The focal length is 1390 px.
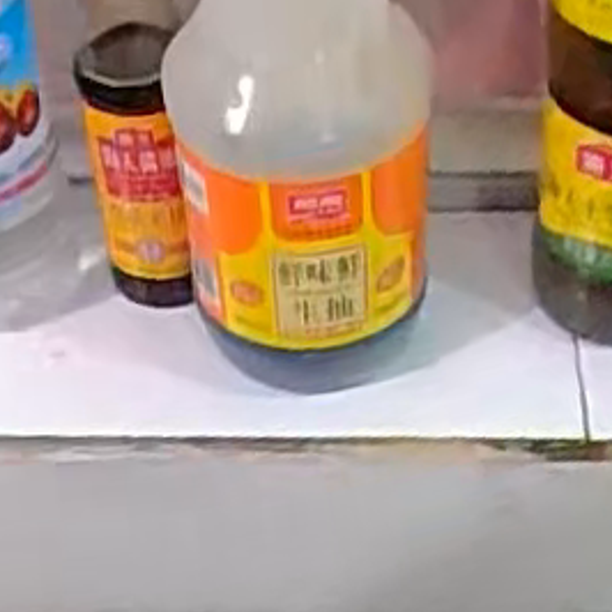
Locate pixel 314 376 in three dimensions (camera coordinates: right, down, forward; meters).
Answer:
(0.003, 0.026, 0.517)

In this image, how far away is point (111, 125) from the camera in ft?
1.606

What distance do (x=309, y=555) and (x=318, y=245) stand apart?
0.153 m

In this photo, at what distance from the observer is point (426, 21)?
2.077 ft

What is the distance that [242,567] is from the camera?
0.560 metres

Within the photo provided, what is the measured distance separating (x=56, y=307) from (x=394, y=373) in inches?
5.47

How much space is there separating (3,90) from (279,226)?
4.17 inches

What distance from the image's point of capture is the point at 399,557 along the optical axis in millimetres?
550

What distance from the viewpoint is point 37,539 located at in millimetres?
553

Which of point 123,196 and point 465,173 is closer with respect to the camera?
point 123,196

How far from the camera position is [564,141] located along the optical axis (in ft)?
1.520

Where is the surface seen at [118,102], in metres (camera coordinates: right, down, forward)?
(-0.066, -0.071, 0.485)

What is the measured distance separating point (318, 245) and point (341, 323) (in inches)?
1.44

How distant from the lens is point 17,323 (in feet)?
1.801

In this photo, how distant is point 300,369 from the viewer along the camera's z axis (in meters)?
0.516

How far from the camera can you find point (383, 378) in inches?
20.44

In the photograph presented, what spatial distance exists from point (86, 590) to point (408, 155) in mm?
248

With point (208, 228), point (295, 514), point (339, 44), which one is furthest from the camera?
point (295, 514)

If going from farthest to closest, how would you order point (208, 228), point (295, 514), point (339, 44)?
point (295, 514), point (208, 228), point (339, 44)

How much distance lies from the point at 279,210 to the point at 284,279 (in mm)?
30

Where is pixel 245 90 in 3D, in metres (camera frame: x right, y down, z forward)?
(-0.019, -0.066, 0.424)

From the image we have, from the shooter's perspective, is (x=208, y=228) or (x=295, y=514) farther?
(x=295, y=514)
